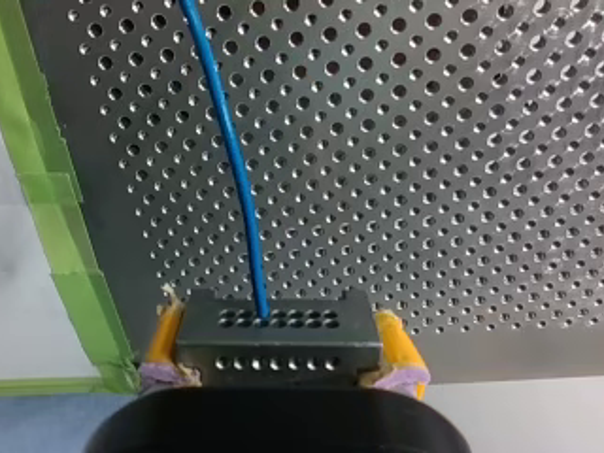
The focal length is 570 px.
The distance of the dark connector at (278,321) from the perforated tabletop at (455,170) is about 29.5 centimeters.
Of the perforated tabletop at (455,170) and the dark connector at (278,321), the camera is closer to the dark connector.
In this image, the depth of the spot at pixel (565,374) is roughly 50.3 centimeters.
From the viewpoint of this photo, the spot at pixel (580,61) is 35.1 centimeters away.
